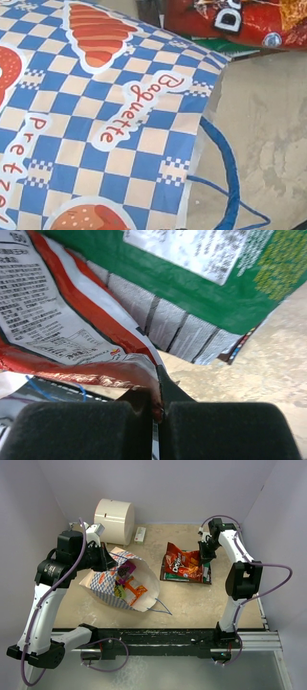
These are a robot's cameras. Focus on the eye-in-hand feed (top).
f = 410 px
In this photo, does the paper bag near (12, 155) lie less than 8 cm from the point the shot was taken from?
no
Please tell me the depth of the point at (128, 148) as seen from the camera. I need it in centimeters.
17.6
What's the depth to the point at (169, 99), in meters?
0.191
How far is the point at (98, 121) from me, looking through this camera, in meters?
0.186
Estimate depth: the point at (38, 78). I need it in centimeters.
20.3
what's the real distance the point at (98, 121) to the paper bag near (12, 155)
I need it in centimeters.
4.0
